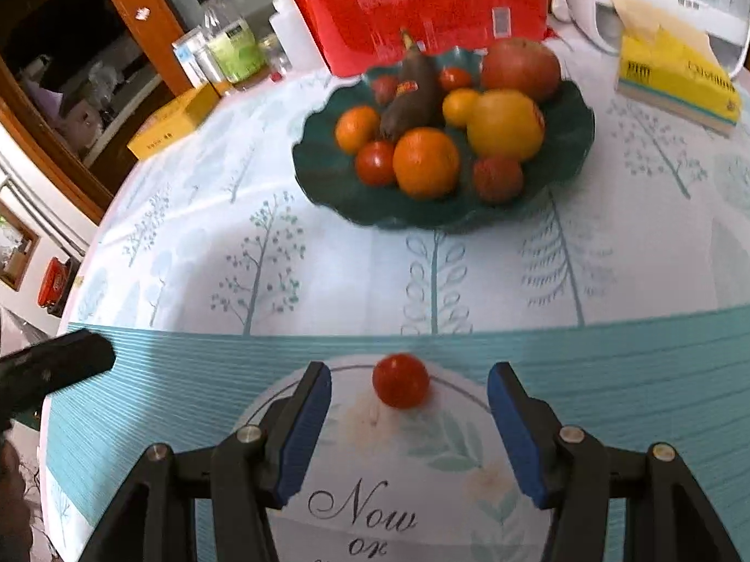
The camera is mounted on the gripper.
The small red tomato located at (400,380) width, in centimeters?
2.8 cm
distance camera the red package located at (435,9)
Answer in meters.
0.272 m
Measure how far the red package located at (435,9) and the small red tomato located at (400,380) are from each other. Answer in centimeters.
36.4 cm
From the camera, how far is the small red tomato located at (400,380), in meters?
0.148 m
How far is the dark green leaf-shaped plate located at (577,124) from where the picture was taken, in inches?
8.2 in
